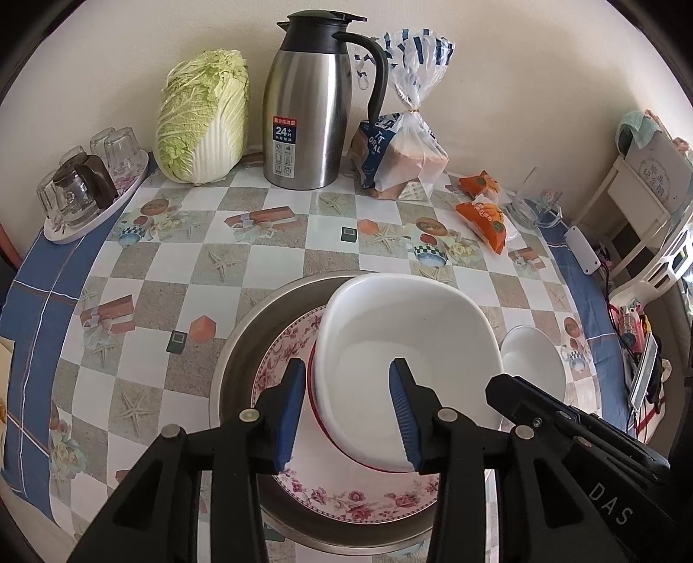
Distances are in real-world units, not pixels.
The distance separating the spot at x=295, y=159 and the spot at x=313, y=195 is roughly 0.06 metres.
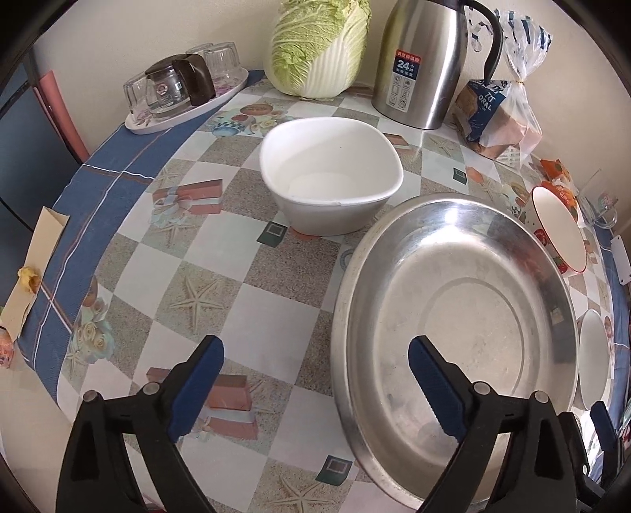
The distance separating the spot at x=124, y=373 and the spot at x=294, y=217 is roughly 0.20 metres.
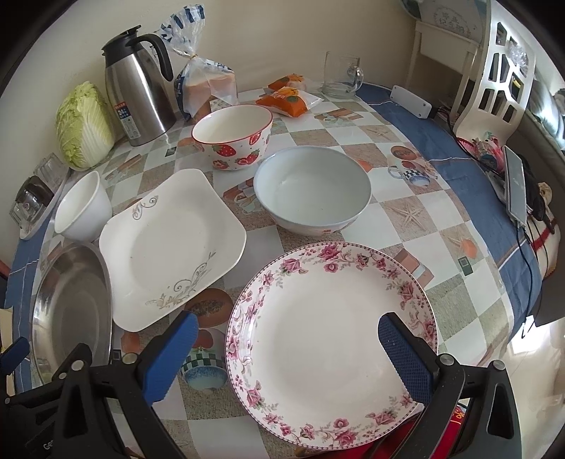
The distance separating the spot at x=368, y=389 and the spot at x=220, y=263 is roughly 0.17 metres.
